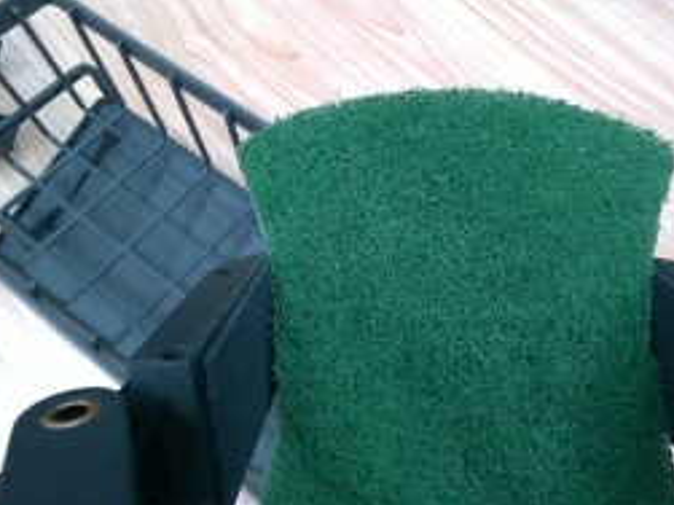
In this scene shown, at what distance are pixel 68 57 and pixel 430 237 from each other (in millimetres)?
338

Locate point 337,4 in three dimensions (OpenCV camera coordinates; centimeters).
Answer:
(0.1, -15.5, 37.4)

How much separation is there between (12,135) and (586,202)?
305 millimetres

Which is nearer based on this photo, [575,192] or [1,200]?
[575,192]

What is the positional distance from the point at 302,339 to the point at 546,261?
0.039 m

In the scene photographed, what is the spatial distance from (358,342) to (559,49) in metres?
0.323

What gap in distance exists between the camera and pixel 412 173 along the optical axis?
92mm

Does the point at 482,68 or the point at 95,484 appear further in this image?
the point at 482,68

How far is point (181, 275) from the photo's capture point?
258mm

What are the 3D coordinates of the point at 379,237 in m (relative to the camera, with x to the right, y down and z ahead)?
(0.007, -0.002, 0.090)

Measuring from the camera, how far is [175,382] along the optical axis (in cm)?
6.9

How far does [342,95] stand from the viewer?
34.0 centimetres

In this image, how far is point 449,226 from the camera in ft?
0.291

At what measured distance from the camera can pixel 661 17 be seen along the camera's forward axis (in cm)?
35.6

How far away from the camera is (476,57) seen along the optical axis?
348 millimetres

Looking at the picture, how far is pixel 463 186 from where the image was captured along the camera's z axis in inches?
3.55

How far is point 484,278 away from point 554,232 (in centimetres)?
1.3

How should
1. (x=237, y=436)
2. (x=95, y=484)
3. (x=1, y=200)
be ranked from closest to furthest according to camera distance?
(x=95, y=484)
(x=237, y=436)
(x=1, y=200)

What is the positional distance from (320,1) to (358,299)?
331 mm

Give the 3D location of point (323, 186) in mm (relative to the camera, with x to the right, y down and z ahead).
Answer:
(-2, -10, 94)

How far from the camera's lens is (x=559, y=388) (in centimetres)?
8.0

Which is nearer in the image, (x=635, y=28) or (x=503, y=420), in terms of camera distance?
(x=503, y=420)

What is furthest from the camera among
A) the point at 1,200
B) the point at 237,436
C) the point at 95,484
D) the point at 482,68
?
the point at 482,68
